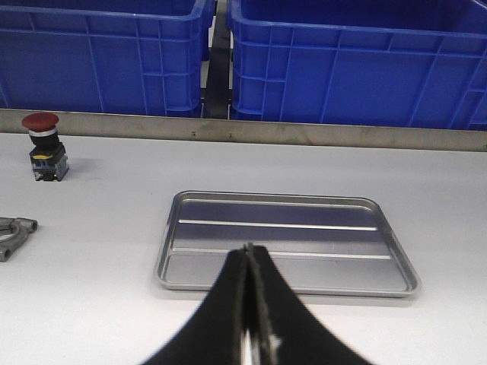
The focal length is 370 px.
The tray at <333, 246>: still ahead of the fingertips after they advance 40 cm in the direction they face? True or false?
False.
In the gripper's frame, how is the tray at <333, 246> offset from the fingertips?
Right 8.9 cm, down 13.1 cm and forward 23.3 cm.
